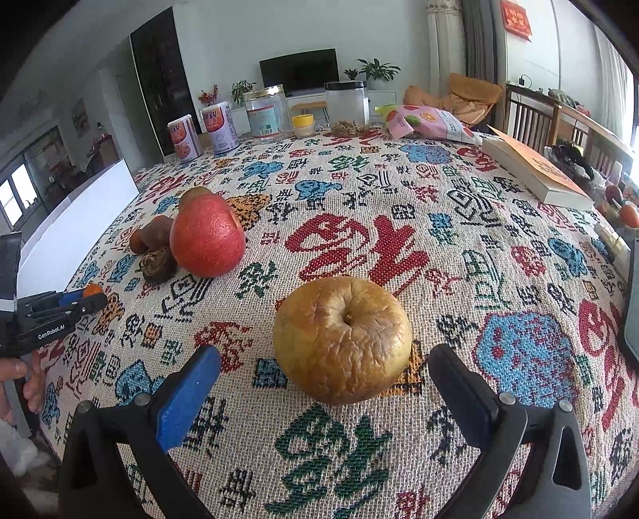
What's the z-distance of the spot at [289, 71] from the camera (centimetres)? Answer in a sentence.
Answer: The spot at [289, 71] is at a depth of 205.4 centimetres.
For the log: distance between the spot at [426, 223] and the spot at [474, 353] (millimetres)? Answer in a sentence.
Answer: The straight-line distance between the spot at [426, 223] and the spot at [474, 353] is 133 millimetres.
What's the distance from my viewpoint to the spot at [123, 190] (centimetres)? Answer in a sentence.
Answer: The spot at [123, 190] lies at roughly 37.7 centimetres from the camera.
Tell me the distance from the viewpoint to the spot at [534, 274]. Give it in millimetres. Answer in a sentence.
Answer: From the lens, the spot at [534, 274] is about 156 millimetres away.
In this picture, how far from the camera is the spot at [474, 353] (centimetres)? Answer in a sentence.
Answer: From the lens, the spot at [474, 353] is about 12.7 centimetres away.
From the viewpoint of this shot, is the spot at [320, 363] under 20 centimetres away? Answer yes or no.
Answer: yes
